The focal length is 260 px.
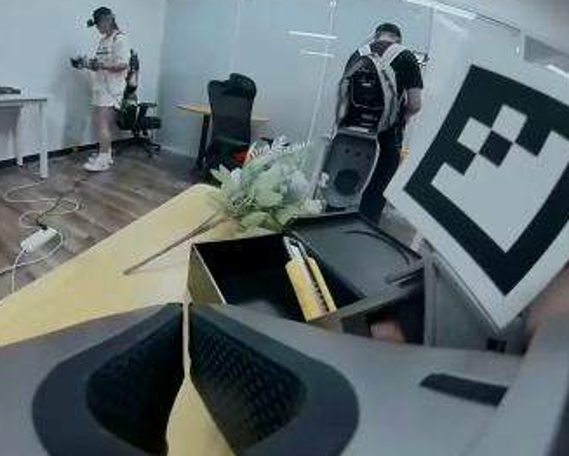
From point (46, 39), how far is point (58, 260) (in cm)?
214.4

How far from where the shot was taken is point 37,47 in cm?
125.4

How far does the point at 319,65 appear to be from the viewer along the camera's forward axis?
8.383 ft

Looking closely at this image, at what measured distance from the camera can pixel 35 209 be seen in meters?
1.184

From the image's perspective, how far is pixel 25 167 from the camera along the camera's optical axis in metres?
1.554

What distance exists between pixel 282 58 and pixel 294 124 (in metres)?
0.745

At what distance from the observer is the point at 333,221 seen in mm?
328

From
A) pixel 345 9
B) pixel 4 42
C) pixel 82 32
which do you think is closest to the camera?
pixel 4 42

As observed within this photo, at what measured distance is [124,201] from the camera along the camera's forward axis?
5.527 ft

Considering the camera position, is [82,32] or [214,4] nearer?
[82,32]

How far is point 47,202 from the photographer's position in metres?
1.296

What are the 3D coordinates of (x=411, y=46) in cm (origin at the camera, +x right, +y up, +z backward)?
(141.5, 171.2, -235.5)

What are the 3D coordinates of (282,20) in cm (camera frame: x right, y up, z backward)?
(14.1, 220.6, -239.5)

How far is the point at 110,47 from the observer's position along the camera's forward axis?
5.290ft

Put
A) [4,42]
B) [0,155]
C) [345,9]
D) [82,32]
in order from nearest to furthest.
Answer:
[4,42] < [0,155] < [82,32] < [345,9]

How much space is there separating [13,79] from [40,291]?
2.584 m

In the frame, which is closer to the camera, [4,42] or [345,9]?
[4,42]

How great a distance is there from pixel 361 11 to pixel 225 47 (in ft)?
5.088

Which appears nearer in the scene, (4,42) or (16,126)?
(4,42)

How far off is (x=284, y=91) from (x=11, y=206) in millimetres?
2801

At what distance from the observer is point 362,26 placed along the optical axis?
2336 mm

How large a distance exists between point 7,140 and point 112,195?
4.020 feet

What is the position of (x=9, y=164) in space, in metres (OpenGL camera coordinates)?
(-2.428, 0.494, -1.462)
